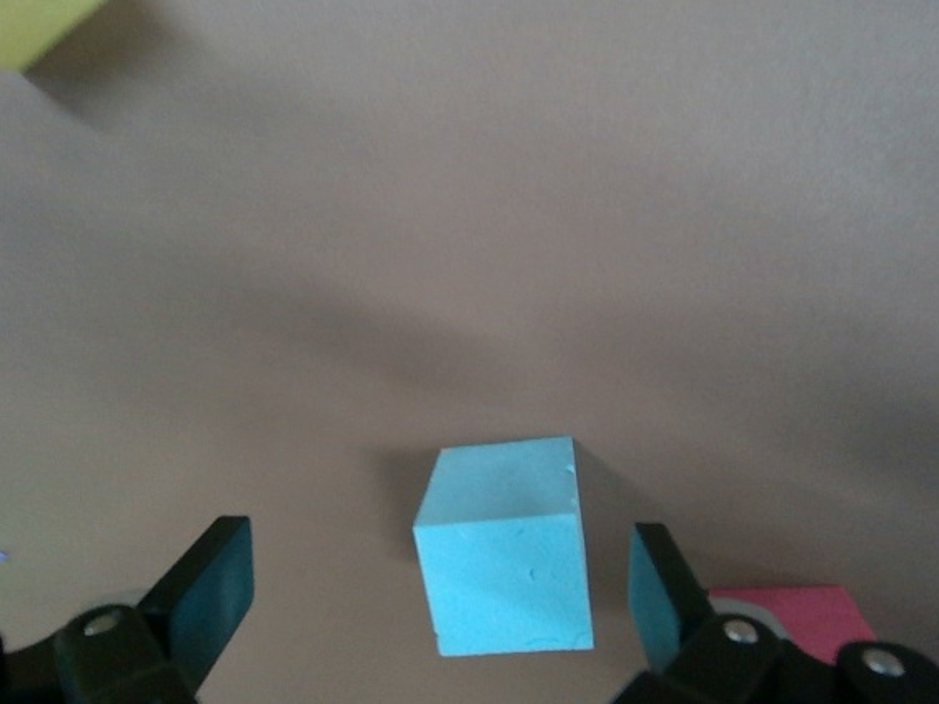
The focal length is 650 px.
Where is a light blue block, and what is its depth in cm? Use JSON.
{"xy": [498, 525], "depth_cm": 22.7}
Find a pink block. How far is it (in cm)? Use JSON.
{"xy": [819, 616], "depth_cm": 27.4}
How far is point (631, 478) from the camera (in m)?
0.28
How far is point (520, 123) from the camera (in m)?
0.25
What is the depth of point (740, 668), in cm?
9.6
